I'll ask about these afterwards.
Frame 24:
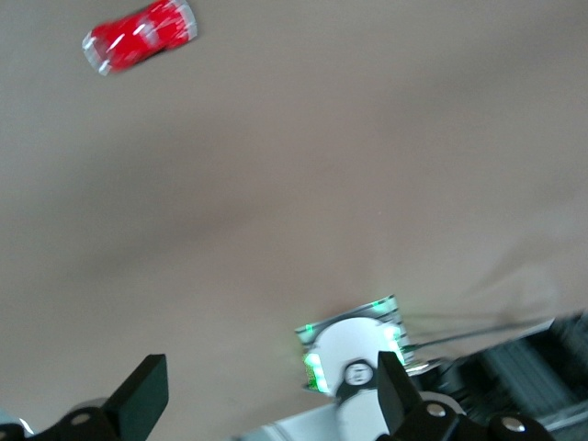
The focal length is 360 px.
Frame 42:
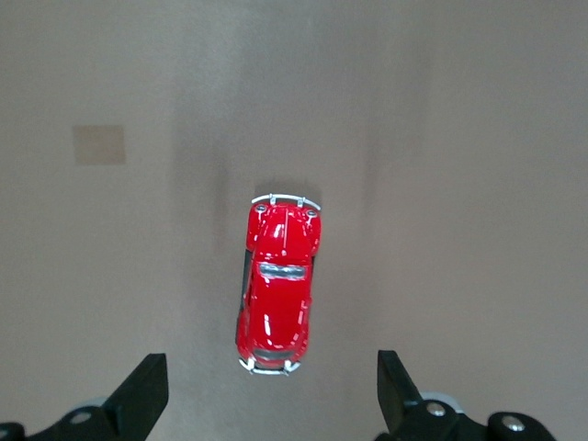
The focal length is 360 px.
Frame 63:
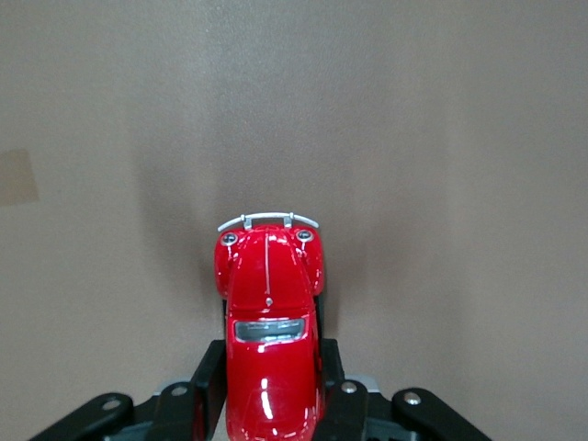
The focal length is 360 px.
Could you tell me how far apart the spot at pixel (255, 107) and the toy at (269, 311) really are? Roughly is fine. about 0.09 m
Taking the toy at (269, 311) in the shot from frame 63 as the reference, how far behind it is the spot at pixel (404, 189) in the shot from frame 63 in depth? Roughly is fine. about 0.03 m
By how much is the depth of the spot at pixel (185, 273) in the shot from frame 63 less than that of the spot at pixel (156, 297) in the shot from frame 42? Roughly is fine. 0.07 m
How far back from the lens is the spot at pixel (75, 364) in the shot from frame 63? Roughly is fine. about 0.16 m
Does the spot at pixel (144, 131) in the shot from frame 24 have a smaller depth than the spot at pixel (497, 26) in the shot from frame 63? no
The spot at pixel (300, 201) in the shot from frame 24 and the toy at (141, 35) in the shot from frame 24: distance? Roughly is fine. about 0.29 m
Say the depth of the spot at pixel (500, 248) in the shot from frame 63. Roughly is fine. about 0.17 m
